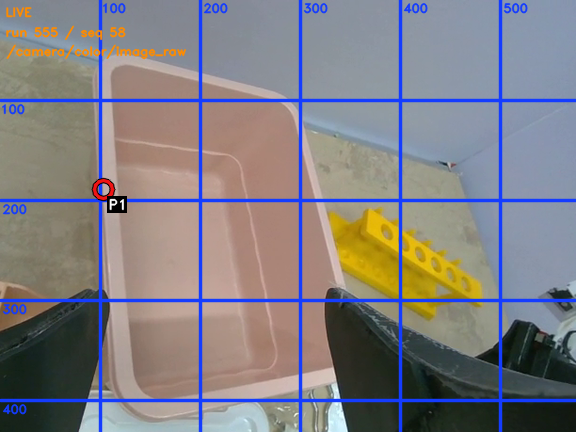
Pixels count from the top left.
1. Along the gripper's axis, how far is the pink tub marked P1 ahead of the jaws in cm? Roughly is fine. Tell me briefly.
That'd be 13 cm.
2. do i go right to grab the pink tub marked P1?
No.
